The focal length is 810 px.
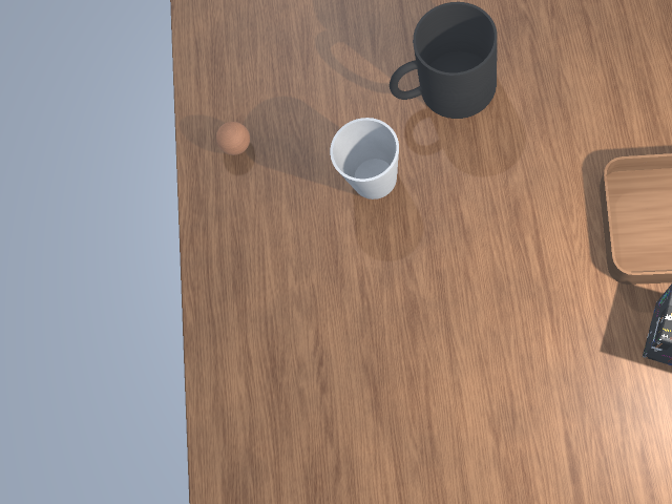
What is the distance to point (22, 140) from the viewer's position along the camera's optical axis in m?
2.105

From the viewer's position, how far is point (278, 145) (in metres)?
0.974

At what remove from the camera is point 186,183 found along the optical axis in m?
0.981

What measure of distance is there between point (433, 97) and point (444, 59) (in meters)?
0.078

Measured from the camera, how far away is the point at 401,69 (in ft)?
2.881

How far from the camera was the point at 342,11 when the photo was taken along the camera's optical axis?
1.016 metres

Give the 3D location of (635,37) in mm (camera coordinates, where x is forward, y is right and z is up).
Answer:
(934, 353, 253)

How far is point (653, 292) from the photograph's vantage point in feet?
2.760

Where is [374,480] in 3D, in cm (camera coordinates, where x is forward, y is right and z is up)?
(83.6, 4.0, -23.7)

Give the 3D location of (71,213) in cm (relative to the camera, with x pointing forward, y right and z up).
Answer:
(201.3, -64.8, 9.4)

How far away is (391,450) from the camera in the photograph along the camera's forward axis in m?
0.842

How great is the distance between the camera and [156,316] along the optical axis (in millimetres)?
1890

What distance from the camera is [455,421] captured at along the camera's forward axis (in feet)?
2.751
